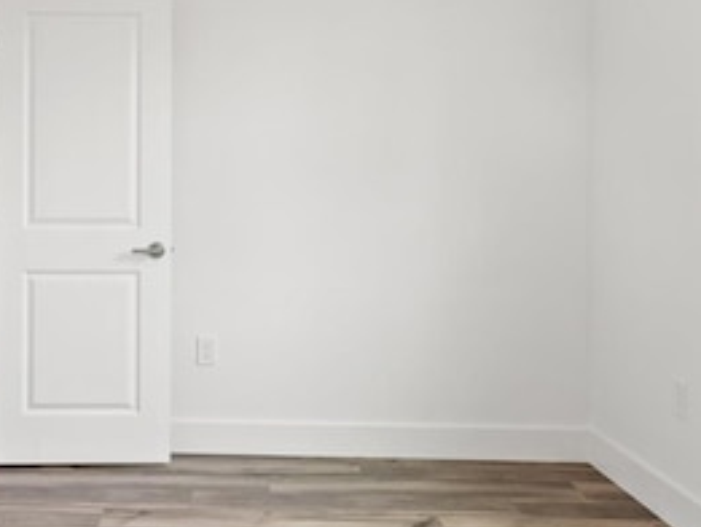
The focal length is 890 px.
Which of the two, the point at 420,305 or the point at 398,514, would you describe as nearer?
the point at 398,514

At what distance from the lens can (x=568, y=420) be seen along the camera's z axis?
13.9ft

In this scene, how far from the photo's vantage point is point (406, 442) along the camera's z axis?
412cm

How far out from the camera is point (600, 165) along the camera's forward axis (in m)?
4.02

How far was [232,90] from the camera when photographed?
391cm

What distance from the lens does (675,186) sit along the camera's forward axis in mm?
3412

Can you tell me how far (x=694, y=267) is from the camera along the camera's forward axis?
3.32m

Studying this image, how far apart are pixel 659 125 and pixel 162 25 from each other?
1.96 metres

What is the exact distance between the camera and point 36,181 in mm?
3616

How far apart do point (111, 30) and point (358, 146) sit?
3.92 feet

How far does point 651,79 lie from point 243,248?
1752 mm

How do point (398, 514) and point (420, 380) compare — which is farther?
point (420, 380)

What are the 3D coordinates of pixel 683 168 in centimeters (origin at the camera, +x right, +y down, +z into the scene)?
(112, -34, 335)

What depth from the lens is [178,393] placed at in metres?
4.01

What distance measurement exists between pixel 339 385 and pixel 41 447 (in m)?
1.32

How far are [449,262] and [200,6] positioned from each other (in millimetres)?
1576

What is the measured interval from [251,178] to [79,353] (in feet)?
3.51

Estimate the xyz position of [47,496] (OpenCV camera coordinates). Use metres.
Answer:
(-1.16, 0.88, 3.35)

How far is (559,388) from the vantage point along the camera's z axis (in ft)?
13.8

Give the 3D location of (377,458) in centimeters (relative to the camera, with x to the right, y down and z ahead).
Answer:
(9, 83, 409)
